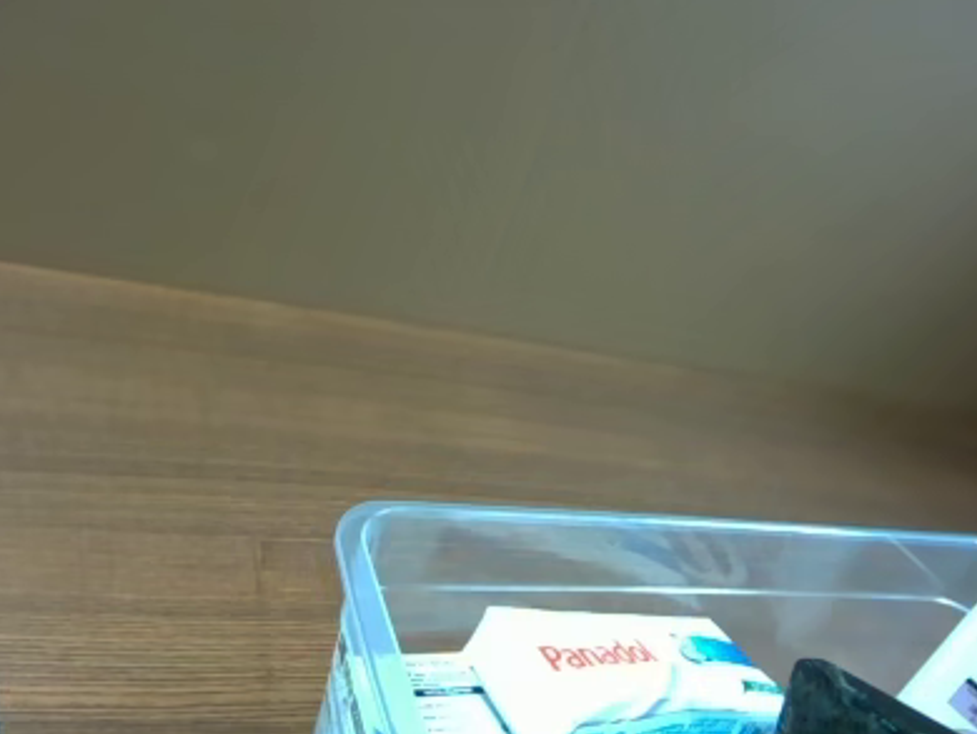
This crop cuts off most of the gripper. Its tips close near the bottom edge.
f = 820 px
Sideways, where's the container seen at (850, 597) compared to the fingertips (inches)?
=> The lateral move that lines the hand up with the container seen at (850, 597) is 8.0 in to the right.
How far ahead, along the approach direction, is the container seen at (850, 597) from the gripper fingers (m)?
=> Measured along the approach axis, the fingertips are short of the container seen at (850, 597) by 0.215 m.
